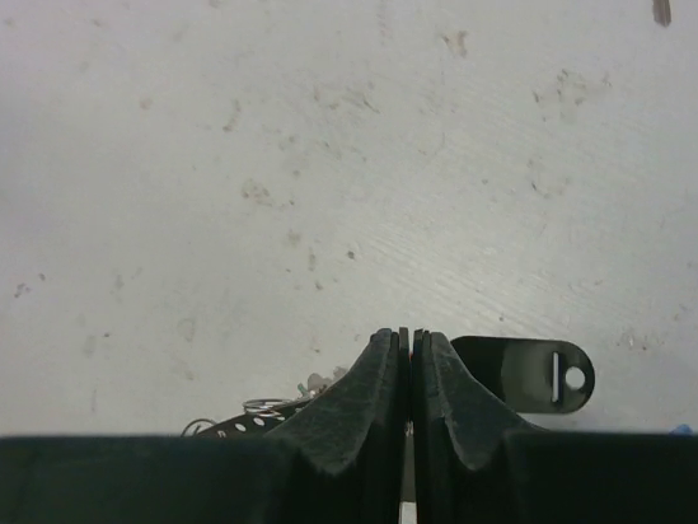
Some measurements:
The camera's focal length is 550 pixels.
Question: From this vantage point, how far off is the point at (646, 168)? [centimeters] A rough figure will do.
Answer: Close to 24 centimeters.

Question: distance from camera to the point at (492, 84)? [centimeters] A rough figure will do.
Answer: Around 28 centimeters.

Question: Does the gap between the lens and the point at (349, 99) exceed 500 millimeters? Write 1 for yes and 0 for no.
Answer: 0

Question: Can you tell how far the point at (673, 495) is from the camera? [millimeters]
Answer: 29 millimeters, roughly.

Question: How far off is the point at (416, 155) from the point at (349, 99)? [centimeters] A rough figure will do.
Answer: It's about 5 centimeters.

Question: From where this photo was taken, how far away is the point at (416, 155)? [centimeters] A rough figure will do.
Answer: 28 centimeters or so.

